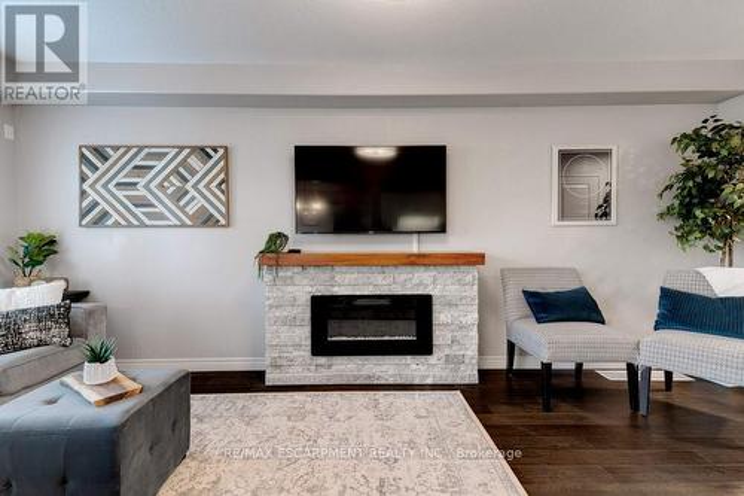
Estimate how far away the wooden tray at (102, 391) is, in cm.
175.8
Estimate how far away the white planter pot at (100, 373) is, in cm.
177.9
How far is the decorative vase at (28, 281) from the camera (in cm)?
323.0
